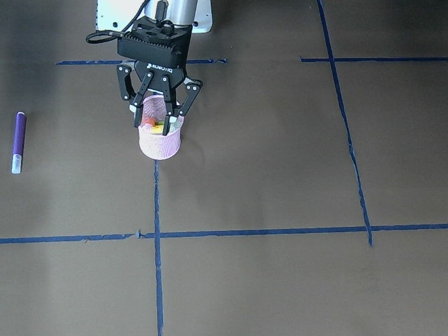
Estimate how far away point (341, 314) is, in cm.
78.7
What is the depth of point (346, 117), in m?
0.964
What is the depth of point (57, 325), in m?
0.764
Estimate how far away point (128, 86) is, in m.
0.730
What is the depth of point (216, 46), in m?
1.020
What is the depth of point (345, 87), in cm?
99.9
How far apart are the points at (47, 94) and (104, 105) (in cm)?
12.4
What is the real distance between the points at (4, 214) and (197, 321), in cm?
40.5
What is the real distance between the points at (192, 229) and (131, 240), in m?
0.114
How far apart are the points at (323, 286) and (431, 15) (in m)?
0.737
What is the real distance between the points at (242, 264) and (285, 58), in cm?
48.9
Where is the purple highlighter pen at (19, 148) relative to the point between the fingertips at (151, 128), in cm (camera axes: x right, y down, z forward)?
-26.9, 2.5, 11.5
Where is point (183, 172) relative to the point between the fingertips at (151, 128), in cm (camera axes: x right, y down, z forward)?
5.3, 7.2, 12.3
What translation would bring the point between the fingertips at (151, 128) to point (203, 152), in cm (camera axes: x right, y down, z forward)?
9.4, 3.2, 14.5
